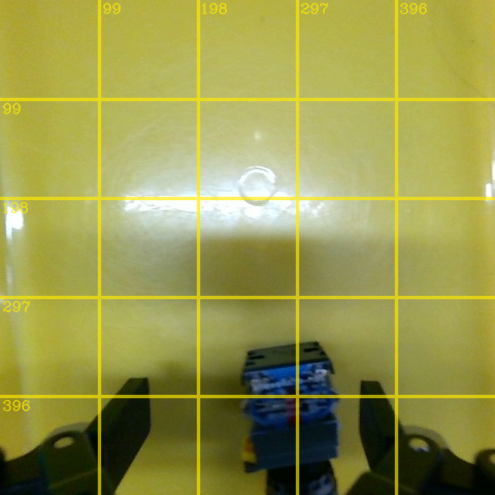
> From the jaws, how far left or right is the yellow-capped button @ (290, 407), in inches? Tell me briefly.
The lateral offset of the yellow-capped button @ (290, 407) from the gripper fingertips is 0.5 inches right.
